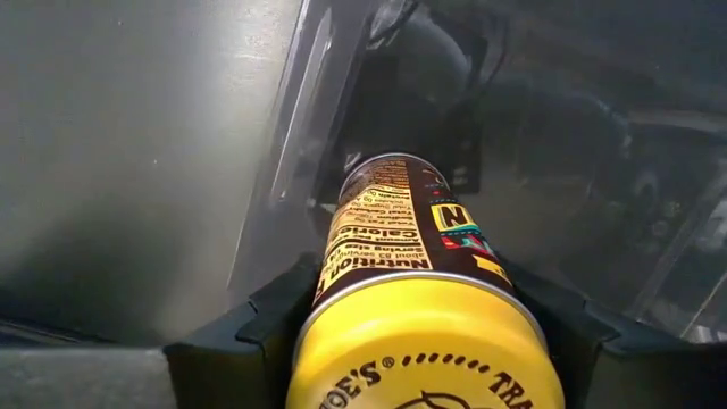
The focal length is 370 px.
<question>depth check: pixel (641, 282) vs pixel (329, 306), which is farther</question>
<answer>pixel (641, 282)</answer>
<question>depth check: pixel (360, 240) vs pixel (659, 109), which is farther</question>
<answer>pixel (659, 109)</answer>
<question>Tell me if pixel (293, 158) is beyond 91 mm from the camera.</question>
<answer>yes</answer>
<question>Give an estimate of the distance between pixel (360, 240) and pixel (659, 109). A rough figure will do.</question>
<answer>164 mm</answer>
